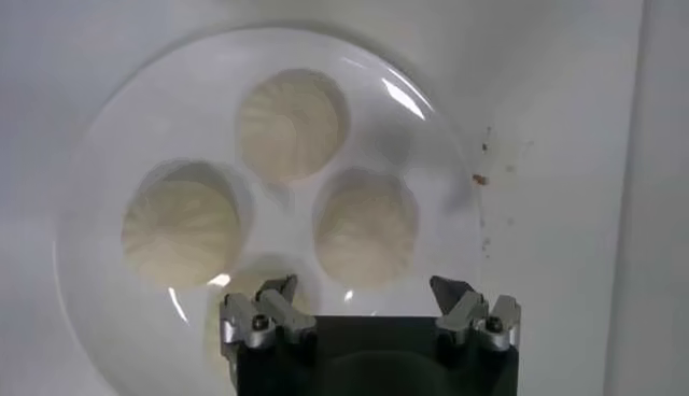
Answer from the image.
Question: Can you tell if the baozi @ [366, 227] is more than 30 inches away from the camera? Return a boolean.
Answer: False

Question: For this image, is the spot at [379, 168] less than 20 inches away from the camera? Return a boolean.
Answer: True

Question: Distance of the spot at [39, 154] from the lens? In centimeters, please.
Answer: Depth: 26.3 centimeters.

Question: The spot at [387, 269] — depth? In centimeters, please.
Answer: It's roughly 29.5 centimeters from the lens.

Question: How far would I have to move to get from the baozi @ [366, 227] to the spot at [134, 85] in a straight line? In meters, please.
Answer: approx 0.201 meters

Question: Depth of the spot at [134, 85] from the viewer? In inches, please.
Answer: It's roughly 9.9 inches from the lens.

